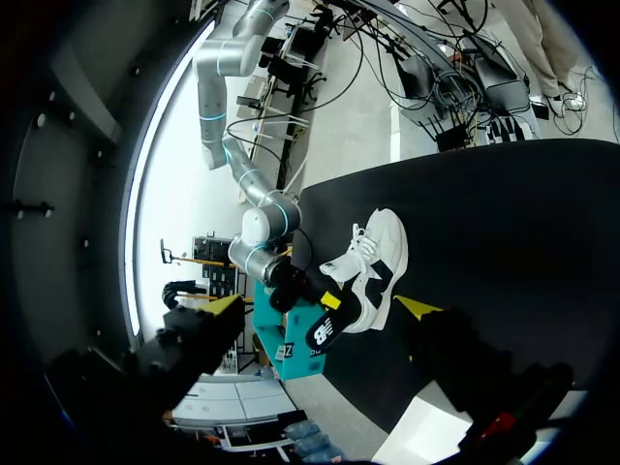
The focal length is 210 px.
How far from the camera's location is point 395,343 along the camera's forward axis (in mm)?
384

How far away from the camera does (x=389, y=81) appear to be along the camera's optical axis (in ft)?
4.65

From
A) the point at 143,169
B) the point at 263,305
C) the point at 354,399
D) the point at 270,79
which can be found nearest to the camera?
the point at 354,399

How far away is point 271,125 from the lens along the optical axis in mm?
3402

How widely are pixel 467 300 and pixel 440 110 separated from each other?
42.03 inches

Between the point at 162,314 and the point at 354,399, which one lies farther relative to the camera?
the point at 162,314

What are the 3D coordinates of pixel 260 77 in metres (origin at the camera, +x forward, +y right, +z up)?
(3.144, -1.088, 2.976)

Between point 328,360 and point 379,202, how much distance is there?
53.0cm

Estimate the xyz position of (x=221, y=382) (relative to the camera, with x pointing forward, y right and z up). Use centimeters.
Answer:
(236.2, -153.5, -253.4)

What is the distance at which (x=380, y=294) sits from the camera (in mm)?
402

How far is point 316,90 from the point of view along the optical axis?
9.465 feet

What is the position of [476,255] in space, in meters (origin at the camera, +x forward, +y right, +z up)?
(0.267, 0.276, -0.047)

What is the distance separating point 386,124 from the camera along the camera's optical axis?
1506mm

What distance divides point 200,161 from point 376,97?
8.881 ft

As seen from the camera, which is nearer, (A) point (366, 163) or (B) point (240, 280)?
(A) point (366, 163)

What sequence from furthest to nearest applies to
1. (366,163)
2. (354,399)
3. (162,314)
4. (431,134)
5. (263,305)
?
(162,314) → (366,163) → (431,134) → (263,305) → (354,399)

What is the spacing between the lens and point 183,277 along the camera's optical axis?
273.2cm

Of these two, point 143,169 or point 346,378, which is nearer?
point 346,378

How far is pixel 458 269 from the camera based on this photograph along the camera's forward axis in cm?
29.5

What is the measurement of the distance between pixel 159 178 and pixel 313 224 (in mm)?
3049

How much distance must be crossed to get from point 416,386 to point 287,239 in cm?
250.1

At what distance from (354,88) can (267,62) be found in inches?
58.41

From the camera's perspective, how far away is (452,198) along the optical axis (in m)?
0.32
